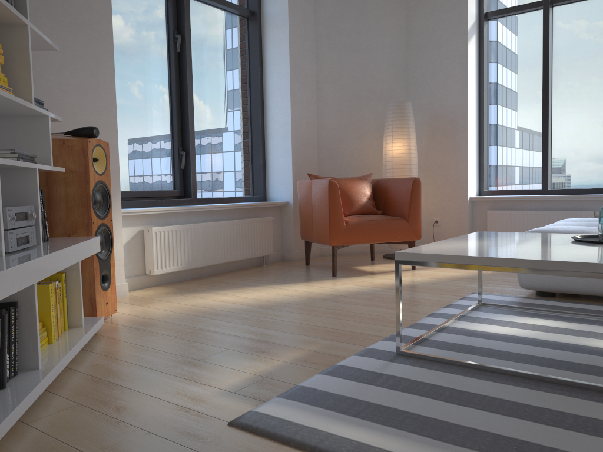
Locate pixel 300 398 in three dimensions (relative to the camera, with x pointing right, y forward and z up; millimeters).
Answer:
(-5, 1748, -578)

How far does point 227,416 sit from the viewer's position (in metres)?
1.65

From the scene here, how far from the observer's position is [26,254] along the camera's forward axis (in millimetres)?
1911

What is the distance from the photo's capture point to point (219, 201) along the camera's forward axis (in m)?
4.82

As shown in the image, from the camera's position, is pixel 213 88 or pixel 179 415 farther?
pixel 213 88

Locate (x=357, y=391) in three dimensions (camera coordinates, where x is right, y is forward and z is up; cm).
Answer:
(19, 180, -57)

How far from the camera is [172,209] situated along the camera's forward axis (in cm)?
402

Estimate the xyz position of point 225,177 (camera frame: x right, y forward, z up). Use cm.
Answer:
(-73, 505, 47)

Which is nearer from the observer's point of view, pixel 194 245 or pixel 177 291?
pixel 177 291

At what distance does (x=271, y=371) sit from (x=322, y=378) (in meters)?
0.23

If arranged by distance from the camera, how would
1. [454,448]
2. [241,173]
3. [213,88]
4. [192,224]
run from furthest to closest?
1. [241,173]
2. [213,88]
3. [192,224]
4. [454,448]

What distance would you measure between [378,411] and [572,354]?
39.7 inches

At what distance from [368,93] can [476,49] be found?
118 centimetres

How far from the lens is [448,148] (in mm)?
5368

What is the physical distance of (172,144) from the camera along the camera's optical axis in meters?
4.52

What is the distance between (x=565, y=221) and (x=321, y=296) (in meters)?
1.96

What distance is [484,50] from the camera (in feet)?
17.9

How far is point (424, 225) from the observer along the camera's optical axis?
18.3ft

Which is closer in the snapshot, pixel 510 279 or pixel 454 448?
pixel 454 448

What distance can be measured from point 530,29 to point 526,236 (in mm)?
3484

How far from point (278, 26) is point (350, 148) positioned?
1413 millimetres

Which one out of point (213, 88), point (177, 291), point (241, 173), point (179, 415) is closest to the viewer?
point (179, 415)

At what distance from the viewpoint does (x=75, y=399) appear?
5.97ft
